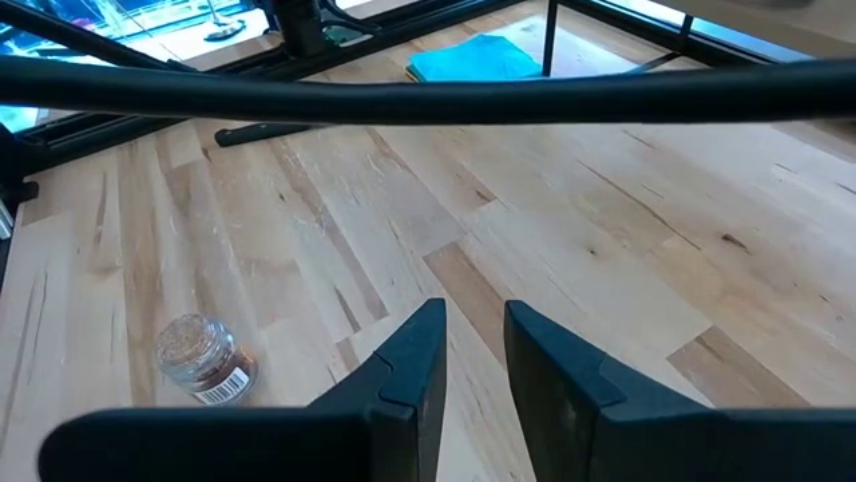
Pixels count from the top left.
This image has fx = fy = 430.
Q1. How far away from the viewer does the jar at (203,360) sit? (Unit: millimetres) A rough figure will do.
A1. 246

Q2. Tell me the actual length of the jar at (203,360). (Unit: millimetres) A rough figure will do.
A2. 64

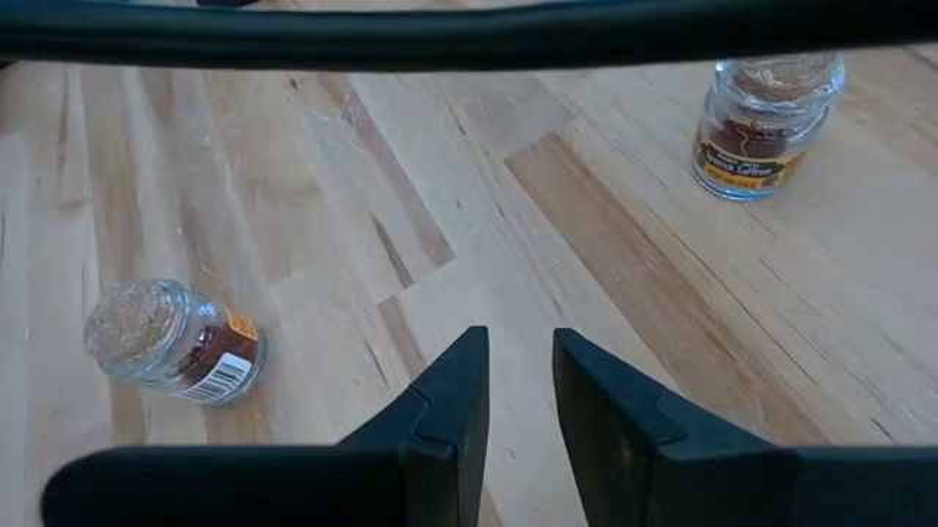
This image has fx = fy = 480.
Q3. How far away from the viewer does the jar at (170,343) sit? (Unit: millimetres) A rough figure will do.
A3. 171

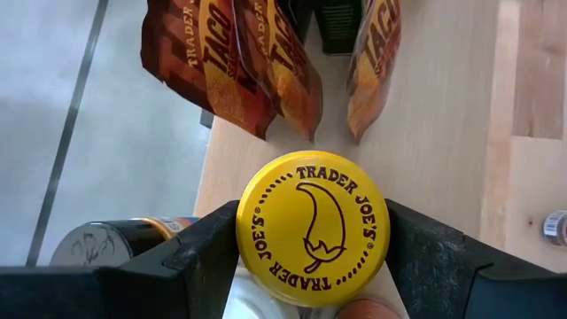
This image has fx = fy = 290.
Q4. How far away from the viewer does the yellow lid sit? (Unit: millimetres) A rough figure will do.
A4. 84

